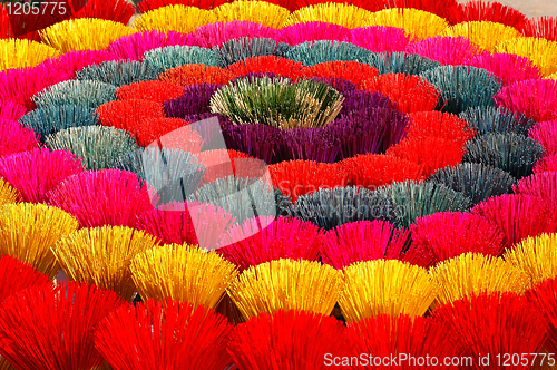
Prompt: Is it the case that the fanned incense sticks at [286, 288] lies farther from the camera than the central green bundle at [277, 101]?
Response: No.

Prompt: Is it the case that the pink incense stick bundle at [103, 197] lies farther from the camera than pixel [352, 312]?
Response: Yes.

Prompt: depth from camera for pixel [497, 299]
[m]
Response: 1.876

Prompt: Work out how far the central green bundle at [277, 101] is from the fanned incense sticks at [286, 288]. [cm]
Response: 108.4

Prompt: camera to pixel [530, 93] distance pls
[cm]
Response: 297.8

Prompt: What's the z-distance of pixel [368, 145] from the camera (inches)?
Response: 107.4

